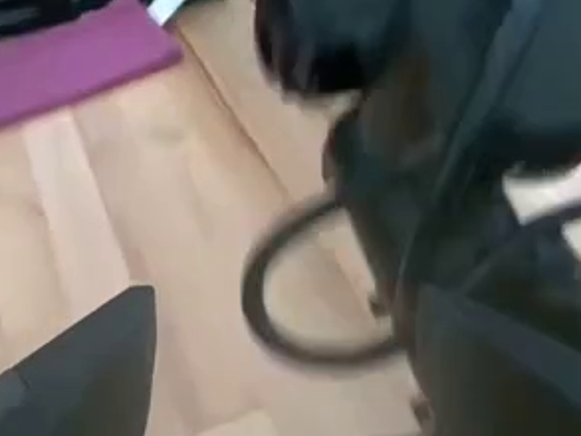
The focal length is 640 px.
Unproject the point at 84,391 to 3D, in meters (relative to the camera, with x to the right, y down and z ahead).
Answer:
(-0.022, 0.019, 0.068)

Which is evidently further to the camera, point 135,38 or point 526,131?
point 135,38

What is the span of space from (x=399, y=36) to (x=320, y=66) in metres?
0.046

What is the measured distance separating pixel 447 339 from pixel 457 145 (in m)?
0.089

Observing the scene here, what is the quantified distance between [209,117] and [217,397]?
0.273 metres

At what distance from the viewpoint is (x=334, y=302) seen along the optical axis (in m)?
0.448

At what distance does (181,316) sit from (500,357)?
371mm

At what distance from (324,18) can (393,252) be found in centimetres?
8.7

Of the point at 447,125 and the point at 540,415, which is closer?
the point at 540,415

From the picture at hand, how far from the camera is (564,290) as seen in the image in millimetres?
177

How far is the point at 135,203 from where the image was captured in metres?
0.505

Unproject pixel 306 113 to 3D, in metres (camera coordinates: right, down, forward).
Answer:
(0.013, -0.095, 0.586)

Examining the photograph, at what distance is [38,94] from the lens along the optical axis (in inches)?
22.98

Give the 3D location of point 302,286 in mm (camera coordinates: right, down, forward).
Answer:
(7, 48, 456)

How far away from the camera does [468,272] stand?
0.679ft

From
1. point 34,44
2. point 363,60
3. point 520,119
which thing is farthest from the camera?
point 34,44

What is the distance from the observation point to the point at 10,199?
0.502 m

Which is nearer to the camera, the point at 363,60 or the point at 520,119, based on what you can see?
the point at 520,119

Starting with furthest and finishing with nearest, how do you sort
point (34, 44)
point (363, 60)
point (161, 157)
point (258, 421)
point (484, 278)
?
point (34, 44)
point (161, 157)
point (258, 421)
point (363, 60)
point (484, 278)

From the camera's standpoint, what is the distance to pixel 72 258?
465 millimetres

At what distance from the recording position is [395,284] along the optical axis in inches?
8.69

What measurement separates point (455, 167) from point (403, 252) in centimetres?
4.2

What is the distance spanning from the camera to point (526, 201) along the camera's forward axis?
52.0 cm
